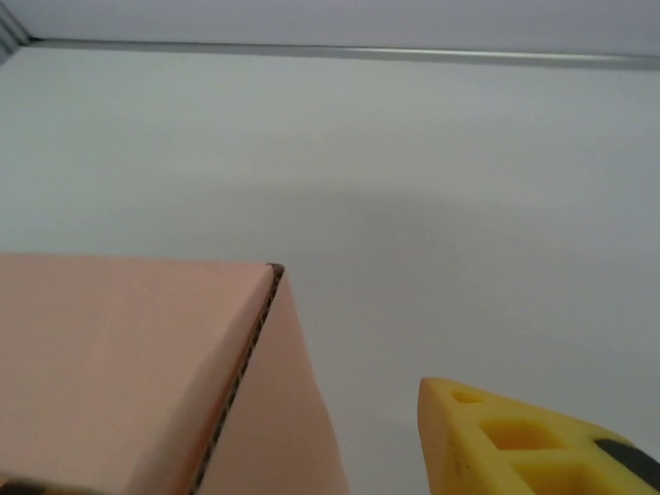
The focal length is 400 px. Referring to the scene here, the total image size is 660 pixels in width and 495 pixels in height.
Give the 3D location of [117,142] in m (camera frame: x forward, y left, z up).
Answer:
(0.416, 0.224, 0.108)

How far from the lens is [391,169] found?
1.095ft

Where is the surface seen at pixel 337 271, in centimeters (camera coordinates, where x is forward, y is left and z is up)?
(29.1, -0.4, -1.8)

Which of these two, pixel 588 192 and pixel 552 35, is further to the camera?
pixel 552 35

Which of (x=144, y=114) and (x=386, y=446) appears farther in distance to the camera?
(x=144, y=114)

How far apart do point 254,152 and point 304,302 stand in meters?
0.164

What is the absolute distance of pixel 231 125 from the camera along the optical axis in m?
0.399

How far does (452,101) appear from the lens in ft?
1.194

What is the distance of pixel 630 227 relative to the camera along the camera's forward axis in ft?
0.890

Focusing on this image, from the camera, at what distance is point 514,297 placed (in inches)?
10.20

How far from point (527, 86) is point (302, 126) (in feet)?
0.677

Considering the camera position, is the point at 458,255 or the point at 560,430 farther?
the point at 458,255

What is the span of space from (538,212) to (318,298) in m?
0.170

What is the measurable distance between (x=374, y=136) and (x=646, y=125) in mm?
214

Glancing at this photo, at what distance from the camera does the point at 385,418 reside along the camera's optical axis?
9.22 inches

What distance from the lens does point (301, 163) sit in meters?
0.355

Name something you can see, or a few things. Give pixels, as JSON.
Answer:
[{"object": "folded paper box", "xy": [125, 361]}]

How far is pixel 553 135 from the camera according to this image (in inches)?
12.77
